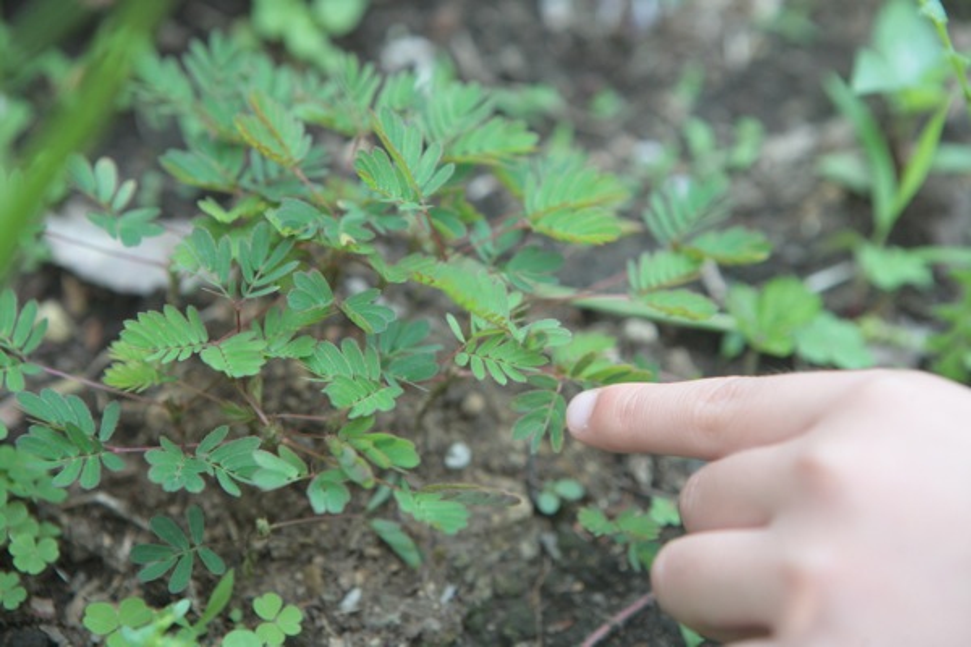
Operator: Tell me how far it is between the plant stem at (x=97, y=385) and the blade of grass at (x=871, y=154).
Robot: Roughly 8.5in.
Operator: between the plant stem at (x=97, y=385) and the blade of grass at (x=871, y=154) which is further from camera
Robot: The blade of grass.
